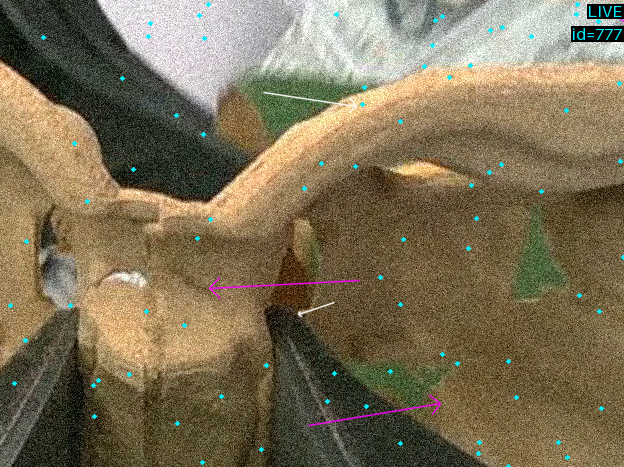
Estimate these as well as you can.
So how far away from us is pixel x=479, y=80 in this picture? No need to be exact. The depth is 110 millimeters.
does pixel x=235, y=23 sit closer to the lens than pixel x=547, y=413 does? No.
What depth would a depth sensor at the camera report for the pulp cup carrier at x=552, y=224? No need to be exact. Depth: 167 millimeters.
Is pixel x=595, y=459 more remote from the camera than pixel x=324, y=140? Yes.
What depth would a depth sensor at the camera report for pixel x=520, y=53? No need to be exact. It's about 727 millimeters away.
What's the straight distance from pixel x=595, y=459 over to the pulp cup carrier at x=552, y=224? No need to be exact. About 42 millimeters apart.
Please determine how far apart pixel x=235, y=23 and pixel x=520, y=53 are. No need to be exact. roughly 314 millimeters
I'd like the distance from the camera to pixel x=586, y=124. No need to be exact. It's about 114 millimeters away.
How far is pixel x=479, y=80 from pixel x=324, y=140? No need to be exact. I get 20 millimeters.
